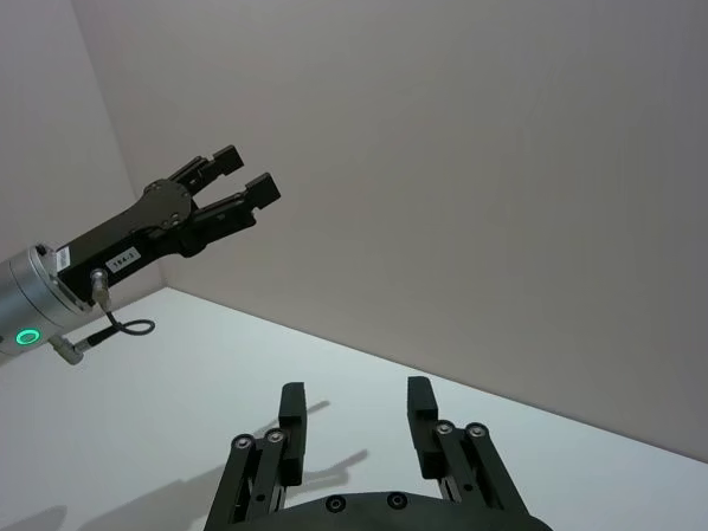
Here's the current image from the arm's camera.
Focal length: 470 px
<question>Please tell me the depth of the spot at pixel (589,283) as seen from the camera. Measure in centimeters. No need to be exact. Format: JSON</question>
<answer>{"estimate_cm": 40}</answer>
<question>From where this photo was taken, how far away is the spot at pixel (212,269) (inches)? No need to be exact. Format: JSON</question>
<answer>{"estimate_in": 32}</answer>
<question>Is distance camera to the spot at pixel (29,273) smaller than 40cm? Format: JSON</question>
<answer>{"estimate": true}</answer>
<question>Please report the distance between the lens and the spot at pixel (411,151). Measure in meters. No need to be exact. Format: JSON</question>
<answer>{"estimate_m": 0.46}</answer>
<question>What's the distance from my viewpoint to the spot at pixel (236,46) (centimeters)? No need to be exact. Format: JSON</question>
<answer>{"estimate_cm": 55}</answer>
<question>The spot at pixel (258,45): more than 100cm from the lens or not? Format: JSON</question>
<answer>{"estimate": false}</answer>
